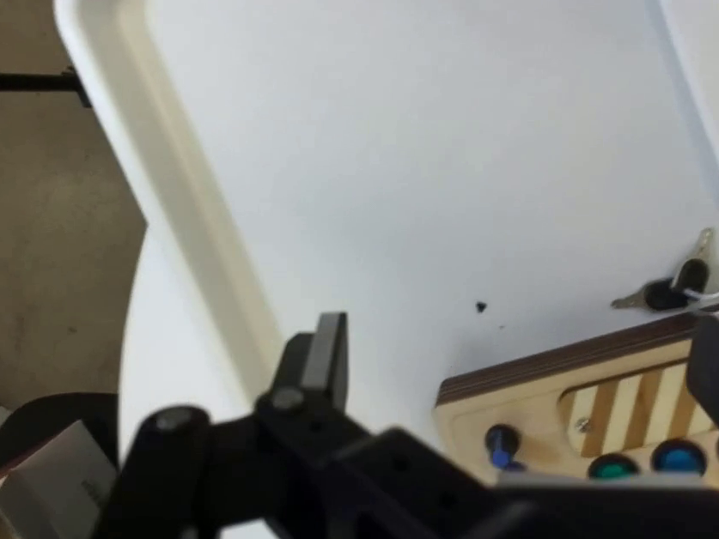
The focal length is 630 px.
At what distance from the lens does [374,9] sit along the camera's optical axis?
28.5 cm

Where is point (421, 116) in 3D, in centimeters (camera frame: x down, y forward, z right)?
(-7.1, 29.2, 2.9)

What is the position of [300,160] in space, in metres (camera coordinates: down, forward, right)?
(-0.054, 0.313, -0.029)

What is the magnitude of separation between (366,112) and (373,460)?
23.0cm

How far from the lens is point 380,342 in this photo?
328mm

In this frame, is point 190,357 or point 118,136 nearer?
point 118,136

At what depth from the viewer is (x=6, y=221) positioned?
1253 mm

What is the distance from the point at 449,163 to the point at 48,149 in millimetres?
1098

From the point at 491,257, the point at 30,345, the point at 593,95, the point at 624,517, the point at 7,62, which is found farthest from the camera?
the point at 30,345

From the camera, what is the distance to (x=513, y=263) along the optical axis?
0.297m

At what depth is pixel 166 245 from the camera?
32.2 cm

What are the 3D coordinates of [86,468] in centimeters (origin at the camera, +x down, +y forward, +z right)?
(20.8, 67.8, -28.4)

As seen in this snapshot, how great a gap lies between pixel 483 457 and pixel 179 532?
22.9 centimetres

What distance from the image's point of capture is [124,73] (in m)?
0.323

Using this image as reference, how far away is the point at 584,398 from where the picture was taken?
0.880 feet

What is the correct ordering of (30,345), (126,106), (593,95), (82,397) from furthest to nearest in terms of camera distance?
1. (30,345)
2. (82,397)
3. (126,106)
4. (593,95)

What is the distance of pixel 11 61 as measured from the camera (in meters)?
1.152

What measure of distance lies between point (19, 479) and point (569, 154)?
1.885ft

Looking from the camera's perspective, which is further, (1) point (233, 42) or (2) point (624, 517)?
(1) point (233, 42)

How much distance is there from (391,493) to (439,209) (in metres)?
0.225

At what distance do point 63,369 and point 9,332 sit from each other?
133mm

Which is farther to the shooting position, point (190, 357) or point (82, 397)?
point (82, 397)

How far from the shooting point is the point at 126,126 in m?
0.317
